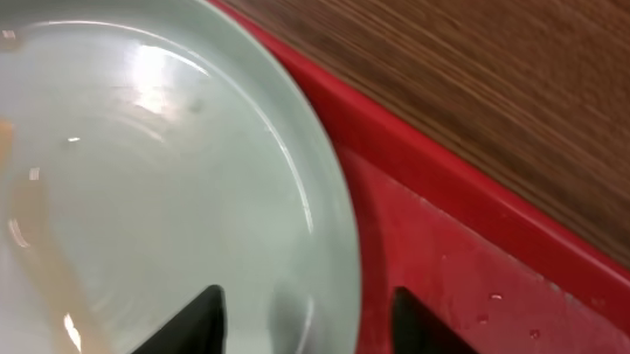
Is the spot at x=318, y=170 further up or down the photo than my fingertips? up
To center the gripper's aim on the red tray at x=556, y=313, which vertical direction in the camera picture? down
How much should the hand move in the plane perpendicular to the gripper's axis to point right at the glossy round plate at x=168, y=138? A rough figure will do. 2 inches to the left, 1 inch up
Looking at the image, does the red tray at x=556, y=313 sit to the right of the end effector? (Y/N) Y
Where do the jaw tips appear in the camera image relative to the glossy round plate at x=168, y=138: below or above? below
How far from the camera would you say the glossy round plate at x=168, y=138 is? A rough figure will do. 5 inches
